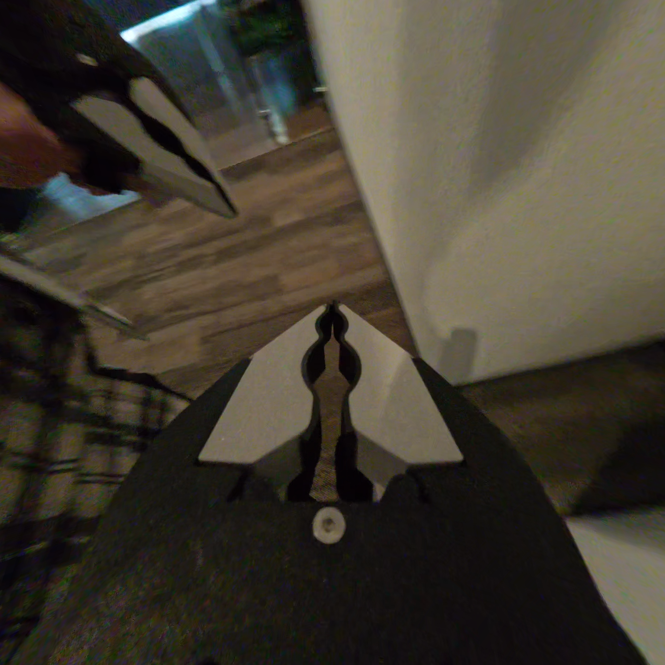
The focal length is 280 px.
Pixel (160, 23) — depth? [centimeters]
442.9
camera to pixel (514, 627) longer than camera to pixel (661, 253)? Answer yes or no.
no
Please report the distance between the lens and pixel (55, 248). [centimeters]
214.8
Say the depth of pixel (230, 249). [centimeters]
165.0
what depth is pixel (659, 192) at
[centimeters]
46.4
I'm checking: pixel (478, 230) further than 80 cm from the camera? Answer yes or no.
no
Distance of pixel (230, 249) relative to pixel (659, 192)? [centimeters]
167.2
